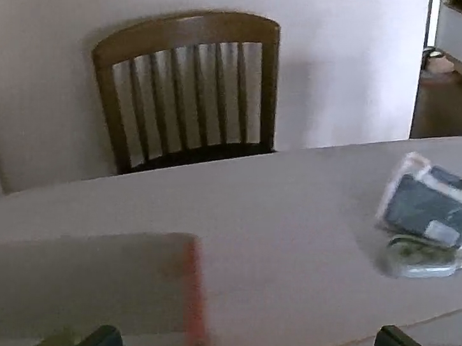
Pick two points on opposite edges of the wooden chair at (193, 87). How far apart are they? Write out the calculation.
Actual span ≈ 42.9 cm
Endpoints: (100, 101), (278, 75)
Span in pixels = √((278 − 100)² + (101 − 75)²) = 180 px
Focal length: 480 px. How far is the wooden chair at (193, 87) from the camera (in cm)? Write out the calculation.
Depth = focal length × actual span / span in pixels = 480 × 42.9 / 180 = 114.4 cm
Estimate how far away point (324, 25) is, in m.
1.20
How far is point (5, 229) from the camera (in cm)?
50.0
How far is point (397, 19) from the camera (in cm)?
124.5
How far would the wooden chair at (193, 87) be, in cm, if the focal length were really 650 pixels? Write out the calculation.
Depth = focal length × actual span / span in pixels = 650 × 42.9 / 180 = 154.9 cm
